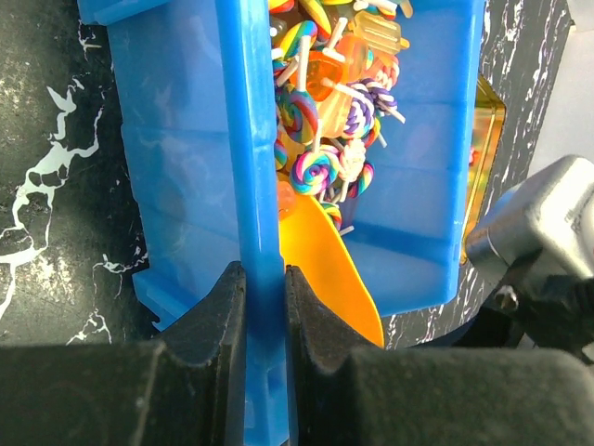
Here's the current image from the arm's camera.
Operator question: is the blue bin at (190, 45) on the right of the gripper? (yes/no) No
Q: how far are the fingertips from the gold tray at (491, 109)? 370 mm
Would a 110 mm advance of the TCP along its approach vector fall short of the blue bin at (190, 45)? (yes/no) No
